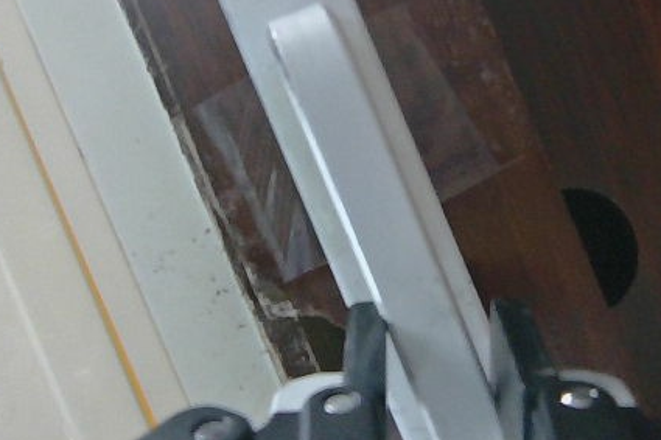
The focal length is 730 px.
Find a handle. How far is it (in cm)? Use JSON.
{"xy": [377, 227], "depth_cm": 14.8}
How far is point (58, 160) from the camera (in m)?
0.21
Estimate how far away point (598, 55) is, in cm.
21.5
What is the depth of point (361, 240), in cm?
14.8
